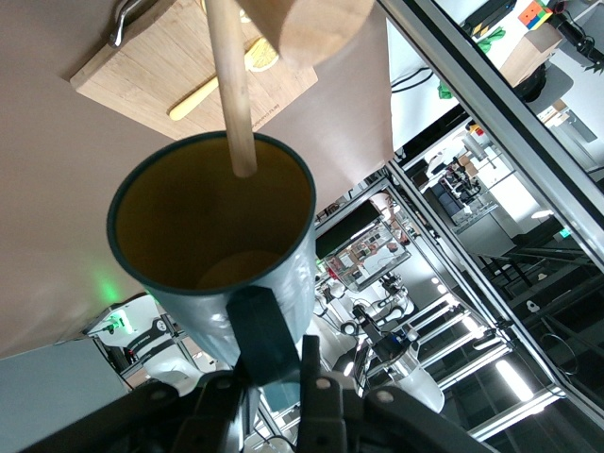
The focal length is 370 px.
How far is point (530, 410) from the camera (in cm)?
152.4
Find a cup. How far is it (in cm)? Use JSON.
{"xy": [204, 235], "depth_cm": 20.7}
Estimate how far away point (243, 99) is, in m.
0.13
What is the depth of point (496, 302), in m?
1.52
